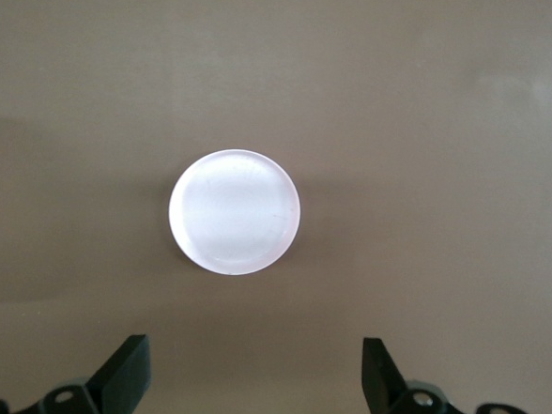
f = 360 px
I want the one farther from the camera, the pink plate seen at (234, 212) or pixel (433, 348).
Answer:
Pixel (433, 348)
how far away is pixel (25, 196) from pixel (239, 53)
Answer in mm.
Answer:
349mm
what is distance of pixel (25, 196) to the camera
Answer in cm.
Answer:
49.6cm
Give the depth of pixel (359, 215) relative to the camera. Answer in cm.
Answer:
56.7cm
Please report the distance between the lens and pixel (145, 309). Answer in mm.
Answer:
555mm
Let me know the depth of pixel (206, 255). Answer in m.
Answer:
0.541m
